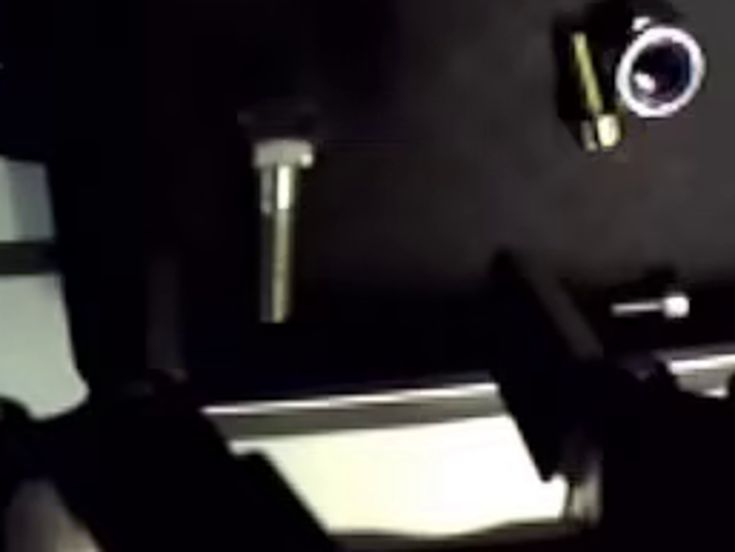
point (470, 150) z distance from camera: 0.213 m
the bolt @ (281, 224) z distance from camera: 0.202 m
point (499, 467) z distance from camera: 0.274 m
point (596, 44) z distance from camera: 0.200 m
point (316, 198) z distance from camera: 0.212 m
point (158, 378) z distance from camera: 0.135 m
